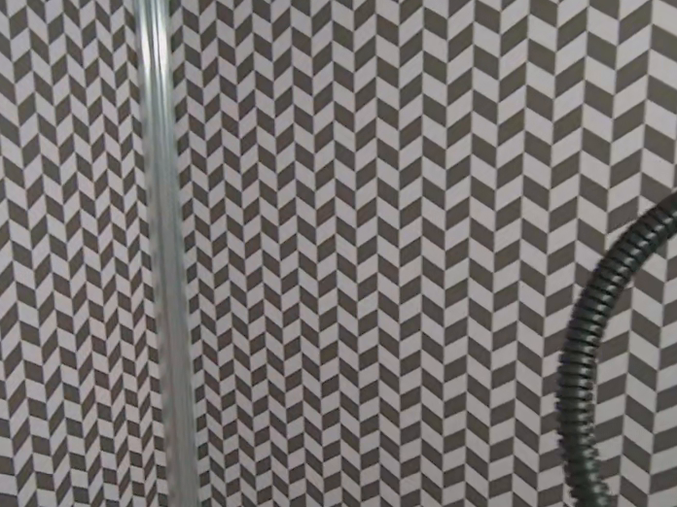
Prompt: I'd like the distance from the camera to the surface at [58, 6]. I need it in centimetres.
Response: 62.0

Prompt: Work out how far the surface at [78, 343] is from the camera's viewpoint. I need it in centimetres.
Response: 66.8

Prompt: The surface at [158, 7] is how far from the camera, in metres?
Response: 0.726

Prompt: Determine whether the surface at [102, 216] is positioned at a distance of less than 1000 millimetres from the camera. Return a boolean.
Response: true

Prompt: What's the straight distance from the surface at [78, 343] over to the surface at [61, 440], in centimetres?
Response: 9.8

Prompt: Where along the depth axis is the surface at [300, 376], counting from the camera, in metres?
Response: 0.760

